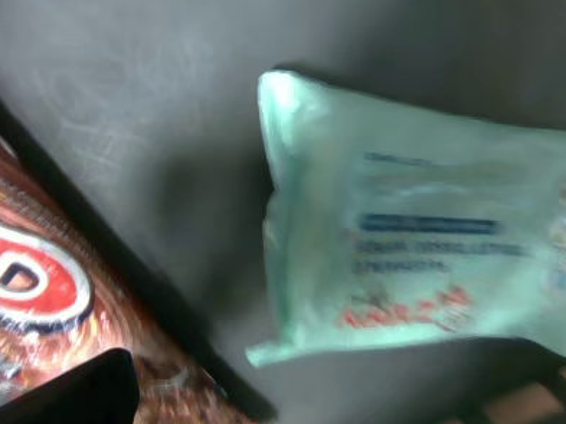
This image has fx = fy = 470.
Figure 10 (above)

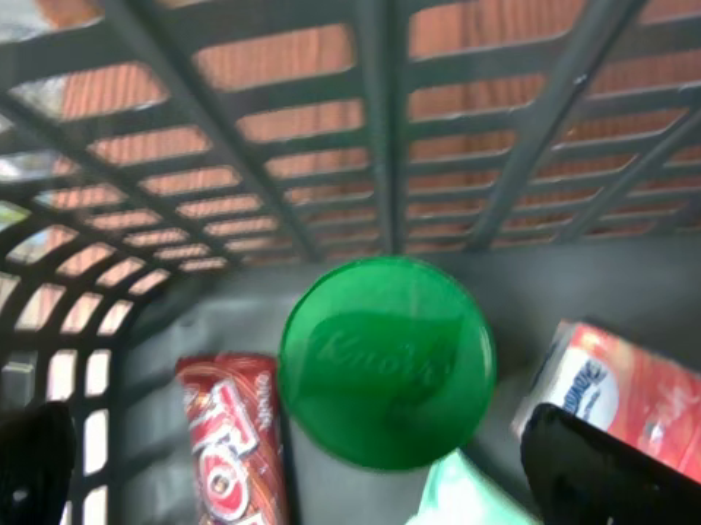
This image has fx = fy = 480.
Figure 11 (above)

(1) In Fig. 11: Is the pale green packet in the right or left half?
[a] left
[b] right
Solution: b
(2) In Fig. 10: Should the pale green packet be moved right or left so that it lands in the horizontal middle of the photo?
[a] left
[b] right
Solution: a
